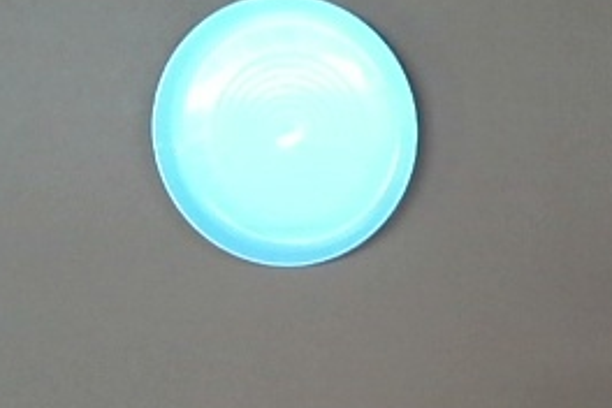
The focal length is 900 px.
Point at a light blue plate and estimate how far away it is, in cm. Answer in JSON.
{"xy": [281, 117], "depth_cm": 62.1}
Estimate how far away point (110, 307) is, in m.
0.664
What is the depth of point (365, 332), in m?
0.660
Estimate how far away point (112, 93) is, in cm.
63.4
